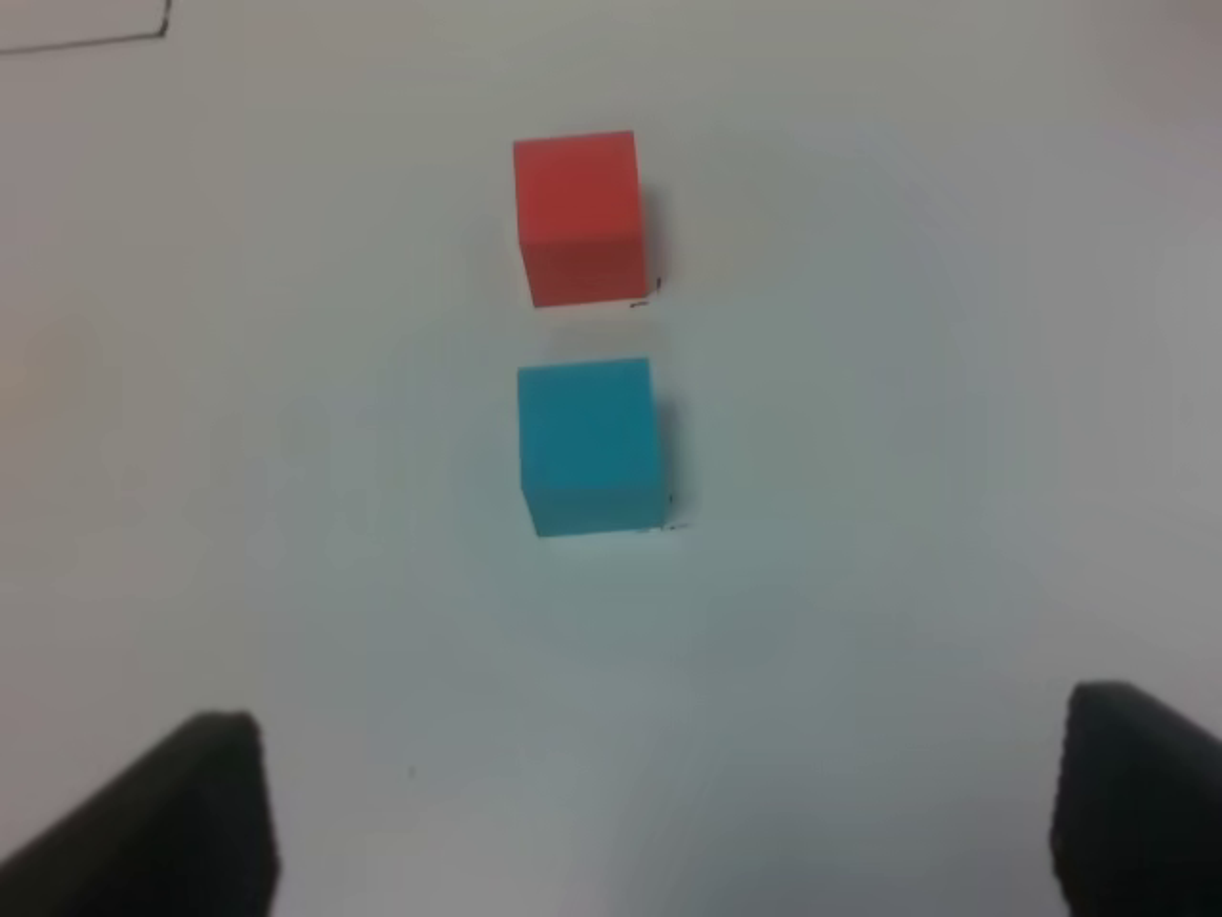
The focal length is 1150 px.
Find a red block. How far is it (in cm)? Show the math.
Pixel: (579, 186)
Endpoints: (573, 138), (588, 300)
Span in pixels = √((588 - 573)² + (300 - 138)²) = 163 px
True span ≈ 5.3 cm
Depth = focal length · true span / span in pixels = 1150 · 5.3 / 163 = 37.4 cm
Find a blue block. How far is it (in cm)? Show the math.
Pixel: (587, 415)
Endpoints: (583, 363), (598, 532)
Span in pixels = √((598 - 583)² + (532 - 363)²) = 170 px
True span ≈ 5.3 cm
Depth = focal length · true span / span in pixels = 1150 · 5.3 / 170 = 35.9 cm
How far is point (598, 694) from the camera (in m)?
0.34
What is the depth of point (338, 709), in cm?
34.6
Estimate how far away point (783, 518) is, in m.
0.36
